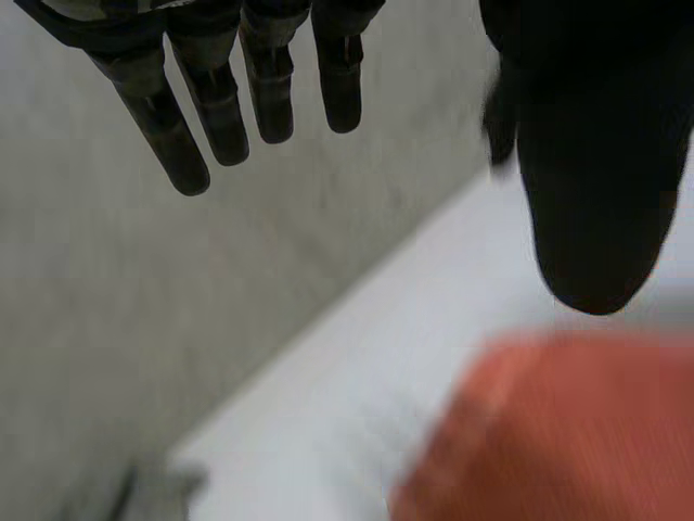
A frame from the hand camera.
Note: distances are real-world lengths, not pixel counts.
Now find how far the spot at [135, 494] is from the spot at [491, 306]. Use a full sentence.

The distance separating the spot at [491, 306] and the spot at [135, 494] is roughly 17.3 in.

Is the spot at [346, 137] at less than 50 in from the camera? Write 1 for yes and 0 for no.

1

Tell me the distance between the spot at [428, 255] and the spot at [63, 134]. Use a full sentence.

Going straight from the spot at [428, 255] to the spot at [63, 134] covers 20.2 in.

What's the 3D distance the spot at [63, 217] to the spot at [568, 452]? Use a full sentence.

From the spot at [63, 217] to the spot at [568, 452] it is 24.5 in.

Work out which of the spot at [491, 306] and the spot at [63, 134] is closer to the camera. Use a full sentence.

Weighing the spot at [491, 306] against the spot at [63, 134] for camera distance, the nearer is the spot at [491, 306].

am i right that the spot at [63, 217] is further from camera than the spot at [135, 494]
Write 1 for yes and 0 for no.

1

